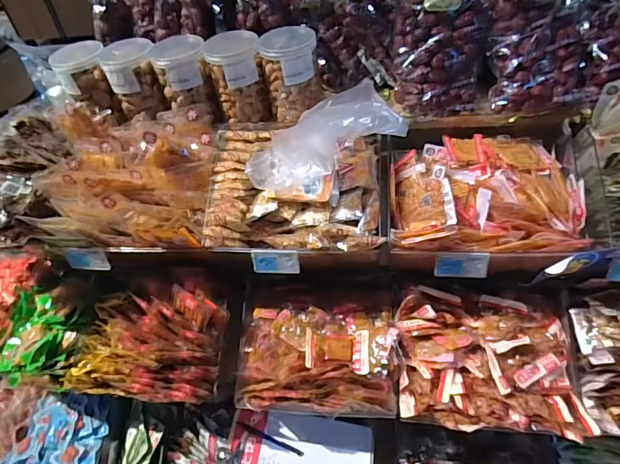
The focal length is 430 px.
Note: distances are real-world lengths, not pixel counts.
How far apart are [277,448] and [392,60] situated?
0.793 metres

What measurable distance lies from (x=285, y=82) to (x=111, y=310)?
22.70 inches

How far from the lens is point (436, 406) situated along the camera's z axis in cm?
71.3

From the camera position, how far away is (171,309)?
2.632 feet

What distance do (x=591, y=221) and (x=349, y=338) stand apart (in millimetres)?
456

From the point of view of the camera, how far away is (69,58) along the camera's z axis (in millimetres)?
811

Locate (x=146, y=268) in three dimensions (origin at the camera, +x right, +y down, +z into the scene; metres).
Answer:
(-0.321, 0.072, 0.838)

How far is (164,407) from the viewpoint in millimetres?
983

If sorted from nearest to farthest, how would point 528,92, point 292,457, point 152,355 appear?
1. point 528,92
2. point 152,355
3. point 292,457

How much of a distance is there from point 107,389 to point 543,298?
33.45 inches

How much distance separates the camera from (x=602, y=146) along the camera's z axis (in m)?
0.663

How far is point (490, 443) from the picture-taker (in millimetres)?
900

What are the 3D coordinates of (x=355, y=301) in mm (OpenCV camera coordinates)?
(97, 147, 904)

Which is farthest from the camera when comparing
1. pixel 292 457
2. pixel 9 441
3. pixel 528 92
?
pixel 9 441

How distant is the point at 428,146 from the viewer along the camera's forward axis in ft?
2.547

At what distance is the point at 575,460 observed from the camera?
0.818 m

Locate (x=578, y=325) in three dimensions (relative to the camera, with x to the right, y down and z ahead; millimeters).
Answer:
(451, 157, 715)

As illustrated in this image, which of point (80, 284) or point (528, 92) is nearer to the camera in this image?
point (528, 92)

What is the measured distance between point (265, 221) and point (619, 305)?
604 millimetres

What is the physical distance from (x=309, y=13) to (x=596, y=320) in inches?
28.97

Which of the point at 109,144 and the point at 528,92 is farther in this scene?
the point at 109,144

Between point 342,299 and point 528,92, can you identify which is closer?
point 528,92

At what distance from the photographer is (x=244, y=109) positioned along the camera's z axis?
80.0 centimetres
